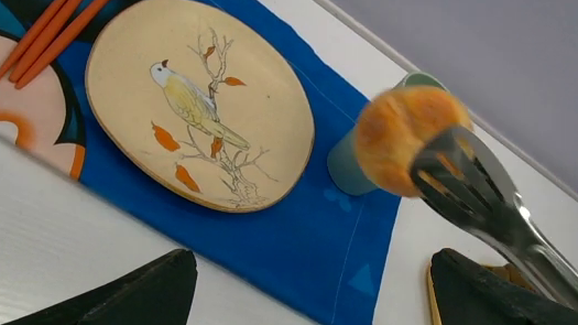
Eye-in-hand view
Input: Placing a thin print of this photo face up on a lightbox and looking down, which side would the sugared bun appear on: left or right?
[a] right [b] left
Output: a
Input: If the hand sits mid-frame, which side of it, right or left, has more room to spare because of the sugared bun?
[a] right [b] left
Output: b
